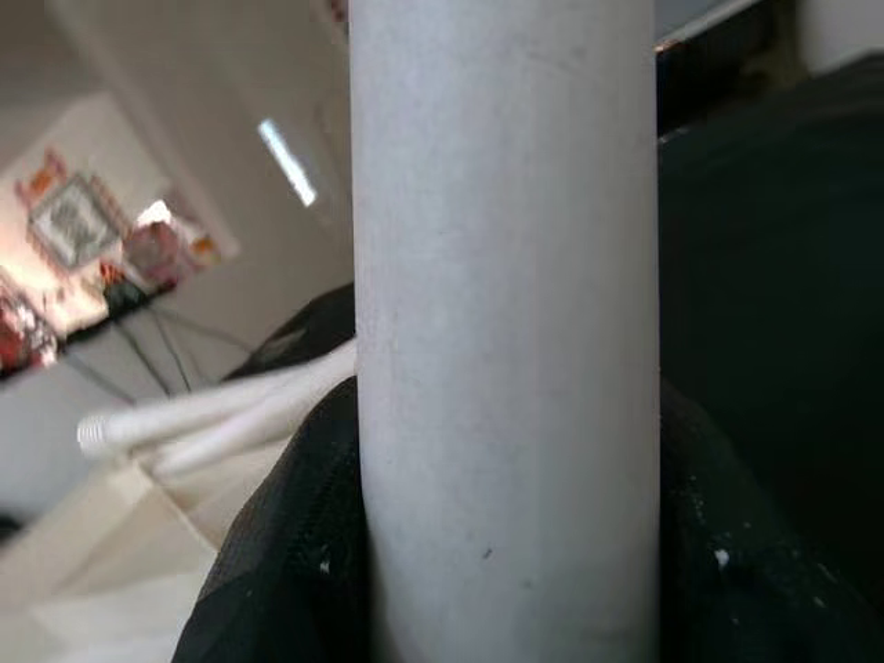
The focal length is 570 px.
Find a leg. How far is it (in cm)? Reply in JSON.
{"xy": [504, 276], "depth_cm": 5.6}
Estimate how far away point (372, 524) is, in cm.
6.6
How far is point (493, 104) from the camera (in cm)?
5.6
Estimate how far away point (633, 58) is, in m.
0.060
